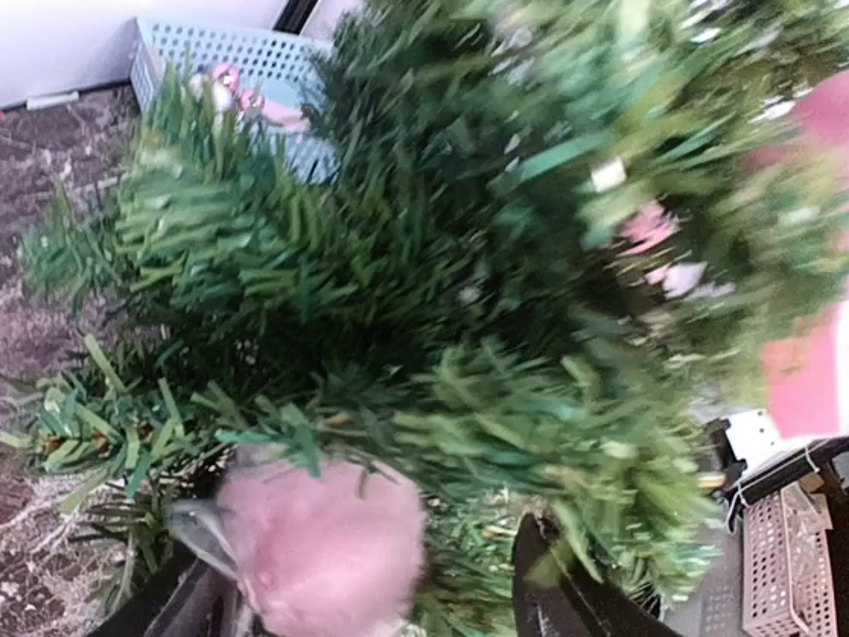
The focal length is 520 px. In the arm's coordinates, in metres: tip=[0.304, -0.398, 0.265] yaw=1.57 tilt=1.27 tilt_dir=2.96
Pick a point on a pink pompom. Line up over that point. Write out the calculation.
Pink pompom: pixel (326, 549)
Where the gripper would land: (375, 550)
Error right in the picture: about -0.006 m
Error up in the picture: about 0.002 m
Picture right, in the arm's axes = (cos(yaw), sin(yaw)) = (cos(1.57), sin(1.57)) = (0.001, 1.000)
Picture up, in the arm's axes = (-sin(yaw), cos(yaw)) = (-1.000, 0.001)
Move = error right * picture right + error up * picture up = -0.006 * (0.001, 1.000) + 0.002 * (-1.000, 0.001) = (-0.002, -0.006) m
Goal = tip + move = (0.304, -0.398) + (-0.002, -0.006) = (0.302, -0.404) m
Distance to move = sqrt((-0.002)^2 + (-0.006)^2) = 0.006 m
Lined up before moving (within 0.02 m)? 0.006 < 0.02, so yes
